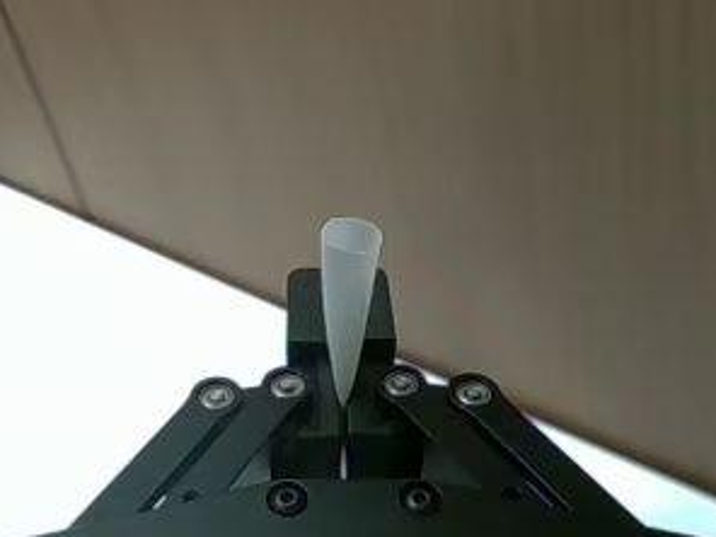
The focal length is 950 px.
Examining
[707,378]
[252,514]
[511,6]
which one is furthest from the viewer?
[707,378]

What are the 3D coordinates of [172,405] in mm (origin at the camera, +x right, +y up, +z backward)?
(-102, -74, -526)

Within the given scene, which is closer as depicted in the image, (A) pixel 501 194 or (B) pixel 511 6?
(B) pixel 511 6

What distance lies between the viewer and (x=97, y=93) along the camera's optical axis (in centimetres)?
53.7

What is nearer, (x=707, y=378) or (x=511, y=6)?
(x=511, y=6)

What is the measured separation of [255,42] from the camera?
1.378ft

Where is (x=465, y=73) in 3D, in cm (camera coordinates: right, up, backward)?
(4.0, 7.4, -35.8)

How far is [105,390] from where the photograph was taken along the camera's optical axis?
1.787ft

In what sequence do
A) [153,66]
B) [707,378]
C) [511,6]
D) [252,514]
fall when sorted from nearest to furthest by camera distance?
[252,514] < [511,6] < [707,378] < [153,66]

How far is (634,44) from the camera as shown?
30.7cm

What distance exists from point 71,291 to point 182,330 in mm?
101

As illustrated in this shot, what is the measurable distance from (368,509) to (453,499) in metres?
0.012

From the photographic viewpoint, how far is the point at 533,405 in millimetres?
462

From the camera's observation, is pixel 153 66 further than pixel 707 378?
Yes

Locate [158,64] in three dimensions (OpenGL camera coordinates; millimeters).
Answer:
(-103, 105, -476)

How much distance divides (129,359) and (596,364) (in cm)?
27.7

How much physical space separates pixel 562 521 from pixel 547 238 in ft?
0.835

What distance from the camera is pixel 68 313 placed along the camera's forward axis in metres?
0.605

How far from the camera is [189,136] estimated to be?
1.644ft

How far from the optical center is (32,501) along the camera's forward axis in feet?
1.622

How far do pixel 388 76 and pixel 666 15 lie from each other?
12.1 centimetres

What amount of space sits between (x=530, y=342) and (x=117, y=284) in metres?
0.296

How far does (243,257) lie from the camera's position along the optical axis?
0.546m
